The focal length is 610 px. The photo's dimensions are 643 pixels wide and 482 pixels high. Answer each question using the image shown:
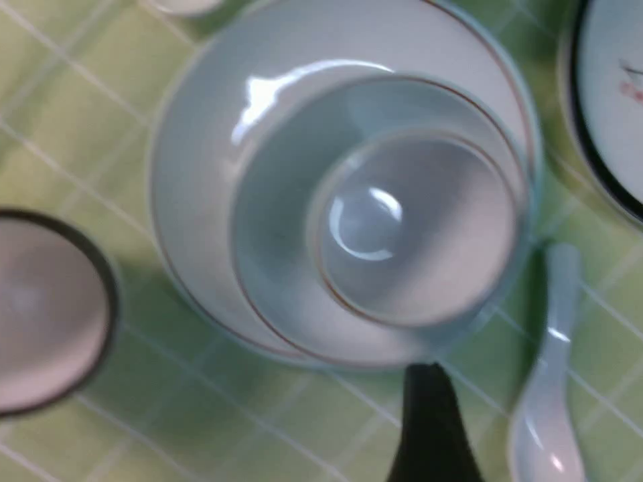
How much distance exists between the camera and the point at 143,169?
0.890 feet

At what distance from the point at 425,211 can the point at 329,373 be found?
10.3cm

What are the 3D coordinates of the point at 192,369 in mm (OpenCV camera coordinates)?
(-61, 61, 286)

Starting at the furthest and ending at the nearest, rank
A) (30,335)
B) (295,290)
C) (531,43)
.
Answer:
(531,43), (295,290), (30,335)

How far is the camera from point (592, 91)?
0.284 meters

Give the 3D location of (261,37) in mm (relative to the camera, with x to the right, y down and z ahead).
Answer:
(-25, -85, 257)

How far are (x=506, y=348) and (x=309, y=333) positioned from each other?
113 millimetres

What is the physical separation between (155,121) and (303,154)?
0.073m

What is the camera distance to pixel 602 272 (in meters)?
0.310

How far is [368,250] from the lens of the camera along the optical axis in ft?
0.876

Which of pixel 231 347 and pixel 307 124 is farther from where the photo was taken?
pixel 231 347

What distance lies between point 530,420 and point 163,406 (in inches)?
7.19

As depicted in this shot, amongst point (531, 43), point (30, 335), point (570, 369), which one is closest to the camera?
point (30, 335)

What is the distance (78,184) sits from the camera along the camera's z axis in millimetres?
268

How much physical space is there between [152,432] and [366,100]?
7.15 inches

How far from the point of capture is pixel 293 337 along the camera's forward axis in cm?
25.1

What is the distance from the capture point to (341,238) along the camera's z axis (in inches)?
10.55

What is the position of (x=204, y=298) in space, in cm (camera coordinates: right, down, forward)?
(-5.1, 2.5, 26.7)

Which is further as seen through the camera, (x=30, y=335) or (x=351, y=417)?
(x=351, y=417)

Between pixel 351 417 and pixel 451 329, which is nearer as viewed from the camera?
pixel 451 329

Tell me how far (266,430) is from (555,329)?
0.152 metres

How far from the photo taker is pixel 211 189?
26.9 centimetres

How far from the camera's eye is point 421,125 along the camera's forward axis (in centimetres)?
24.8
